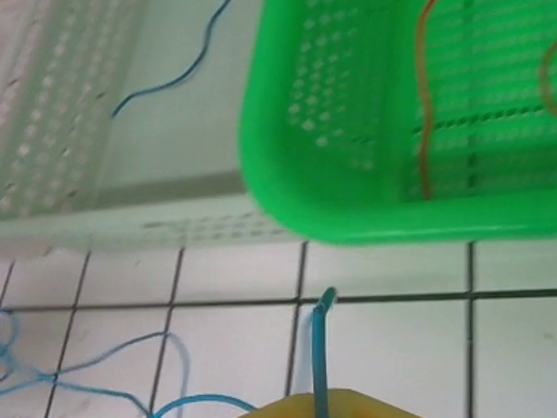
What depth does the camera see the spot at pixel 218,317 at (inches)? approx. 14 in
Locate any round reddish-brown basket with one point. I can't find the round reddish-brown basket in this picture.
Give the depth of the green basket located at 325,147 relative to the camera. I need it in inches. approx. 11 in
